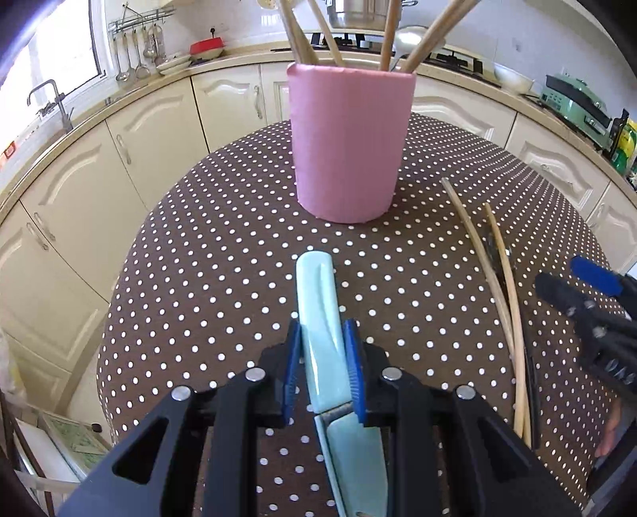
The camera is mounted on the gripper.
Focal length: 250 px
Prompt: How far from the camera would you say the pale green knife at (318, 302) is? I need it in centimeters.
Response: Around 12.8 cm

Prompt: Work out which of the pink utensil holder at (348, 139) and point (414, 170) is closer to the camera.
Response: The pink utensil holder at (348, 139)

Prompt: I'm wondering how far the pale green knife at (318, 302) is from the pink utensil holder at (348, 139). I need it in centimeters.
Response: Around 9.1 cm

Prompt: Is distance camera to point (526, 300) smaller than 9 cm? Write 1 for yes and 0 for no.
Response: 0

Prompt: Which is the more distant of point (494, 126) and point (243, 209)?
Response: Point (494, 126)

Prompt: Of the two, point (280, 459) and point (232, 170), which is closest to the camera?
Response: Point (280, 459)

